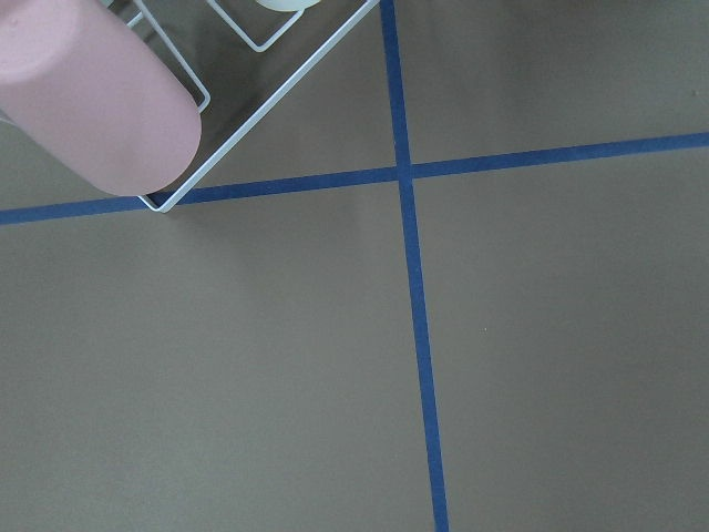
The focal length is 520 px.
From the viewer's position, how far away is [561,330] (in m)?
0.36

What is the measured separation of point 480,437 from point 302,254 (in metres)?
0.18

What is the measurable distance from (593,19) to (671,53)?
0.193ft

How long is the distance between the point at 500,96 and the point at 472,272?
0.12 m

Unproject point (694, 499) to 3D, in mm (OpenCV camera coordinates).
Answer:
(240, 163, 363)

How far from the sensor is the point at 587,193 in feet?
1.16

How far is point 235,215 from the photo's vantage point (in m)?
0.36

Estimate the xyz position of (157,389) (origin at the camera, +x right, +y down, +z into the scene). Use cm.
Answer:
(-13.9, 8.5, 36.3)

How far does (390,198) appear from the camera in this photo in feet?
1.17

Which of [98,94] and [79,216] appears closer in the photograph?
[98,94]

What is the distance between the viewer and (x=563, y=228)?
0.36 metres

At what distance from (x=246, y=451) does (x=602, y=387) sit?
254mm

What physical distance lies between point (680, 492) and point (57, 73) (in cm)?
45.3

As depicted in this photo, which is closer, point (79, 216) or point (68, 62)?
point (68, 62)

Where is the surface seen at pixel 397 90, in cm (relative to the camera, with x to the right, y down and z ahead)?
(2.9, -12.3, 35.3)

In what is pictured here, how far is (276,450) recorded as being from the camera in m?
0.36

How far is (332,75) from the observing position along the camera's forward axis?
0.35 meters

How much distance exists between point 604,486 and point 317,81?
0.35m

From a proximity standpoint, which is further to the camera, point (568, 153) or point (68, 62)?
point (568, 153)

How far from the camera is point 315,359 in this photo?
0.36 meters

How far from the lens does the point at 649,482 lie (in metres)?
0.36
